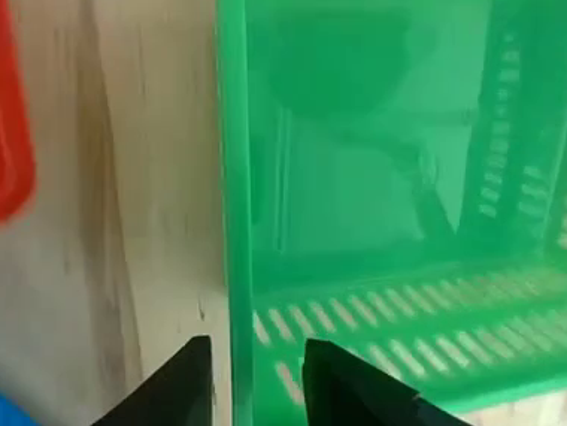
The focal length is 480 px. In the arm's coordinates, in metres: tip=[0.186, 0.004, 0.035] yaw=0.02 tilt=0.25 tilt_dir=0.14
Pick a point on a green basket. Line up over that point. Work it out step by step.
Green basket: at (417, 208)
Spot straight below the gripper: (204, 266)
Error right in the image ≈ 0.077 m
Error up in the image ≈ 0.017 m
Image right, in the arm's axes = (cos(yaw), sin(yaw)) = (cos(0.02), sin(0.02)) = (1.000, 0.020)
Image up, in the arm's axes = (-sin(yaw), cos(yaw)) = (-0.020, 1.000)
Move = error right × image right + error up × image up = 0.077 × (1.000, 0.020) + 0.017 × (-0.020, 1.000) = (0.077, 0.019) m
Goal = tip + move = (0.186, 0.004) + (0.077, 0.019) = (0.263, 0.023) m
Length of the move = √(0.077² + 0.019²) = 0.079 m
Lined up to begin with (within 0.02 m)? 0.079 ≥ 0.02, so no
